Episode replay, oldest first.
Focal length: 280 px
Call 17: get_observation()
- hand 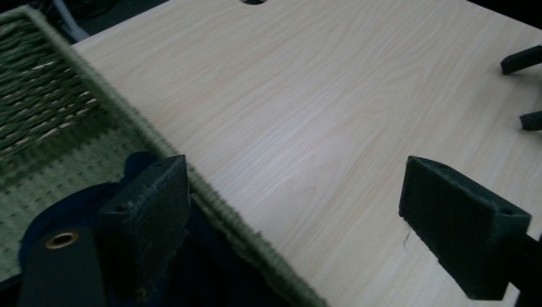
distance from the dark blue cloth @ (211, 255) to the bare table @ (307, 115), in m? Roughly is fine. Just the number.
0.19
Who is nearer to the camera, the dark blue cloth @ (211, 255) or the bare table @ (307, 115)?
dark blue cloth
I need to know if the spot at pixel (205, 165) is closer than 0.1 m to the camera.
No
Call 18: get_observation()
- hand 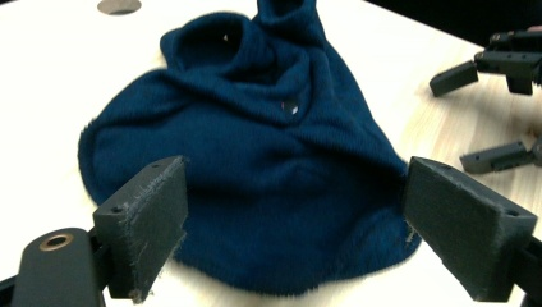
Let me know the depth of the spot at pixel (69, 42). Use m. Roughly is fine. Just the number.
0.28
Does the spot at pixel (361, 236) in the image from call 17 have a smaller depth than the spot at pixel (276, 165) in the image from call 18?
No
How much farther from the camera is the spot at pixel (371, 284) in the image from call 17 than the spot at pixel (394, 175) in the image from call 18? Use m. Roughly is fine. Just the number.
0.06
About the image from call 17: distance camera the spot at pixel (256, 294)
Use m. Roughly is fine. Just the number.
0.18
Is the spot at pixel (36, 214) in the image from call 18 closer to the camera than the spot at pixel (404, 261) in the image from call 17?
Yes
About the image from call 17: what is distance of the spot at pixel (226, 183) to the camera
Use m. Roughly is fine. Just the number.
0.27
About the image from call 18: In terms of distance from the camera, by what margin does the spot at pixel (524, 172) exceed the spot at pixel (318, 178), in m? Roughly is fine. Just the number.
0.06
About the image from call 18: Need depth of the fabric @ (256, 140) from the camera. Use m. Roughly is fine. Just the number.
0.17
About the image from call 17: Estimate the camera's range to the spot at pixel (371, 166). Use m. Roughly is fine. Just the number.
0.28
